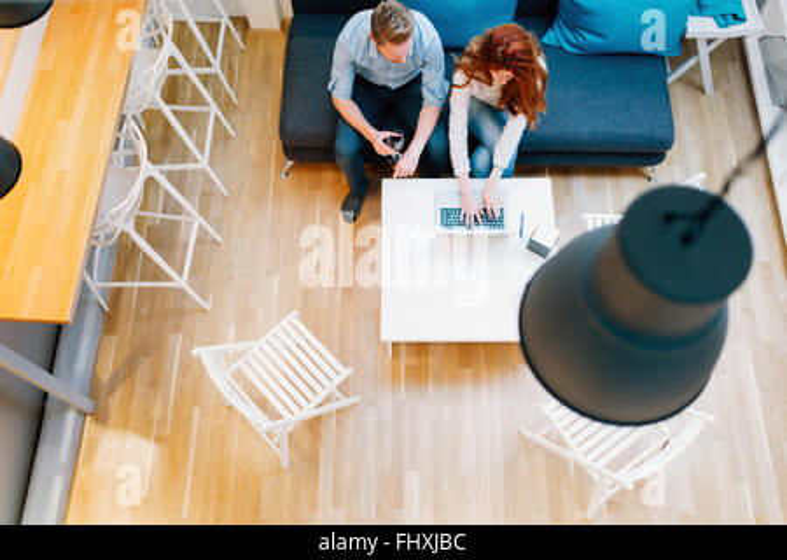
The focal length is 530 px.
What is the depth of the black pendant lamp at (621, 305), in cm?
66.6
